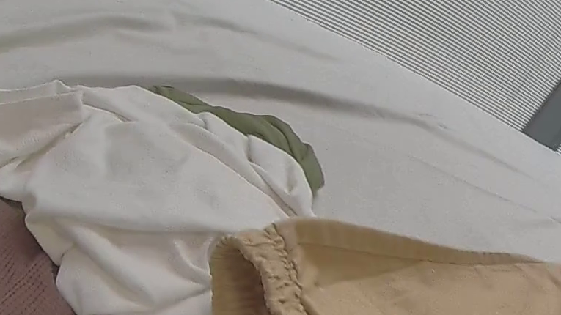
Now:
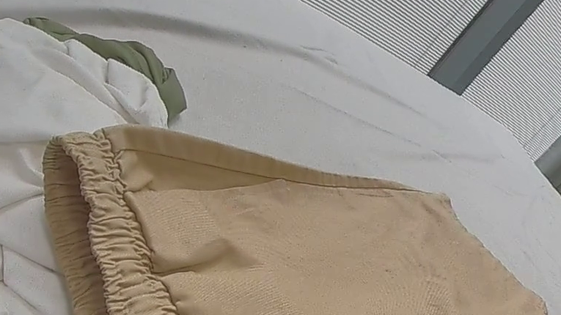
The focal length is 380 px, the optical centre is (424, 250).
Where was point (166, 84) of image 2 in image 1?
[306, 161]
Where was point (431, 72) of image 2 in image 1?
[527, 130]
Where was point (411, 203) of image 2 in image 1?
[538, 276]
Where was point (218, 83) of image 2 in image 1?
[347, 157]
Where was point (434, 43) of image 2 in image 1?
[525, 101]
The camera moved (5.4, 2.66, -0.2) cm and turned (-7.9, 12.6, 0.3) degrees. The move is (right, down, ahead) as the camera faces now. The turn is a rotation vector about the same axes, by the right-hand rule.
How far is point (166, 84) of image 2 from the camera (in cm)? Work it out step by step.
Match in image 1: (306, 161)
Lens distortion: too large to triangulate
Depth by eye ≈ 26.3 cm
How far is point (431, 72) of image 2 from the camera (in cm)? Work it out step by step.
Match in image 1: (527, 130)
Lens distortion: too large to triangulate
Depth by eye ≈ 144.8 cm
